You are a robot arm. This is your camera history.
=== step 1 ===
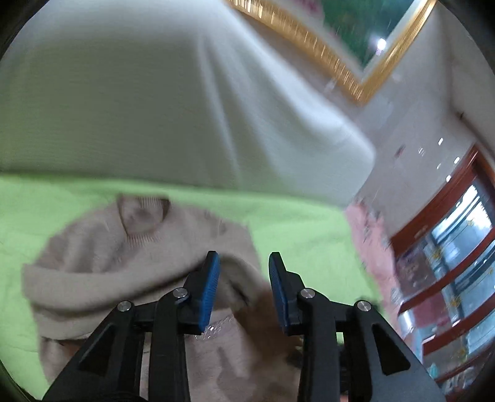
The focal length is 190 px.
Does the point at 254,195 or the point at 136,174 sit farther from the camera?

The point at 254,195

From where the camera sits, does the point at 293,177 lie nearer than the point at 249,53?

Nope

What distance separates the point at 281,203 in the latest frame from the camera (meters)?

0.601 m

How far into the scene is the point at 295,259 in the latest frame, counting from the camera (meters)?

0.495 m

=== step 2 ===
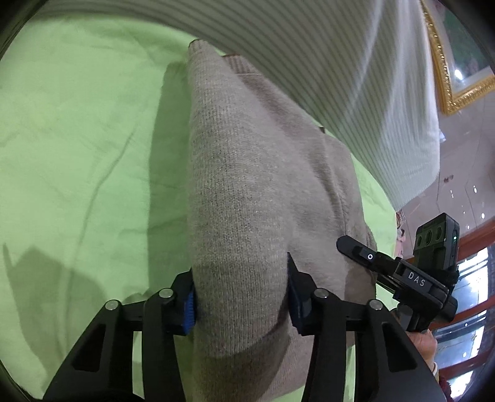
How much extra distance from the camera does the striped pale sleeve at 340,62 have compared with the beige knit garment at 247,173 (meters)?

0.071 m

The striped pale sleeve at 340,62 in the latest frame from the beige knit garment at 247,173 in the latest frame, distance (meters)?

0.222 m

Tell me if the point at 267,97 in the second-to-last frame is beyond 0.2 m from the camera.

Yep

